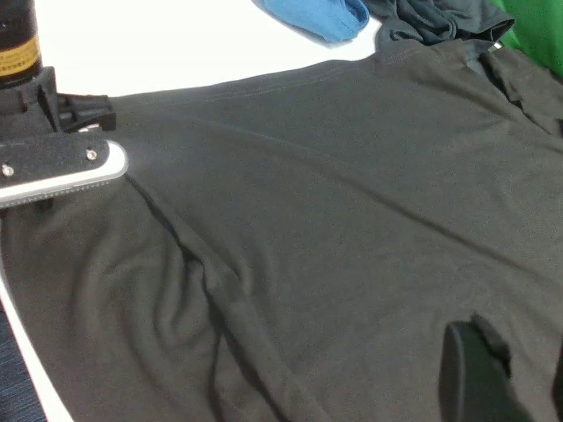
[INFO] measured depth of the spot at pixel x=334, y=215: 496 mm.
[INFO] farther from lens, the spot at pixel x=324, y=19 or the spot at pixel x=186, y=298: The spot at pixel x=324, y=19.
[INFO] the spot at pixel x=63, y=230 depth: 445 mm.
[INFO] camera depth of the spot at pixel x=245, y=381: 388 mm.
